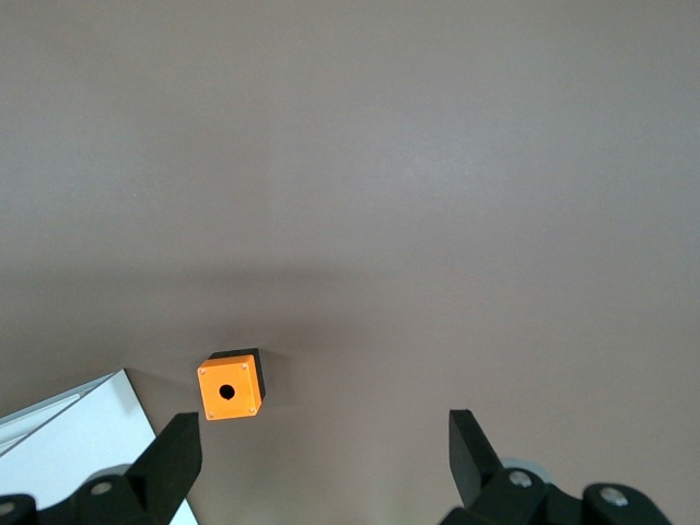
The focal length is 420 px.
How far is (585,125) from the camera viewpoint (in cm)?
58.2

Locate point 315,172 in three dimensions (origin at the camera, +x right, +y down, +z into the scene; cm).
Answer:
(-5.2, -13.0, 60.0)

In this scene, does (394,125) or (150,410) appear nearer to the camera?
(394,125)

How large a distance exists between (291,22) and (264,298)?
38.7 centimetres

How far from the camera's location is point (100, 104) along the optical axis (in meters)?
0.595

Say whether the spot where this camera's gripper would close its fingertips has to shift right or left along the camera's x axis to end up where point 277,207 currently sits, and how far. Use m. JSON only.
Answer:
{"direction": "left", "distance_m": 0.097}

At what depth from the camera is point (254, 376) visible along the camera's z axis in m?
0.597

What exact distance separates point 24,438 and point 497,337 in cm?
59.2

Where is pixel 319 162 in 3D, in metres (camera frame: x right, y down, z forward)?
(-0.046, -0.144, 0.598)

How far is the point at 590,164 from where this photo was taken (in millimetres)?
589

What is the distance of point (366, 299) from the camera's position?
62.3 centimetres

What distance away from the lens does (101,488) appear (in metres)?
0.103

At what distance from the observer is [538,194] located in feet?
1.956

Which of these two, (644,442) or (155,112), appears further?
(644,442)

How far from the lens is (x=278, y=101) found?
58.8cm

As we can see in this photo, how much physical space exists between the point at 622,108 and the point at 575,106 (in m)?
0.065

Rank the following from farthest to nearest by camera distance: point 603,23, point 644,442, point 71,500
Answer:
point 644,442
point 603,23
point 71,500

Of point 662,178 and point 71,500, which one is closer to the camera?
point 71,500

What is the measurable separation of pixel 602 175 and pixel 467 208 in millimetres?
193

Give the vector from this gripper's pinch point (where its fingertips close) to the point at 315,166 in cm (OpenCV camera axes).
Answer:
(-4.1, -19.8, 43.5)

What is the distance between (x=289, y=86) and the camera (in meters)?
0.585

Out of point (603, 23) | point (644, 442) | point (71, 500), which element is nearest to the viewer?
point (71, 500)

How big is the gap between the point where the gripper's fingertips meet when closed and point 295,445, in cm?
54.9

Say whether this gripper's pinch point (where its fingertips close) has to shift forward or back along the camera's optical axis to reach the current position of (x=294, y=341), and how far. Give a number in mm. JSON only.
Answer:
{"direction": "forward", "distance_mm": 471}

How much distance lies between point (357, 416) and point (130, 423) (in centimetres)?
33.3

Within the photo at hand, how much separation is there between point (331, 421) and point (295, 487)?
5.01 inches

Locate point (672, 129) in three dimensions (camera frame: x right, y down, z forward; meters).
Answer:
(0.442, -0.186, 0.579)
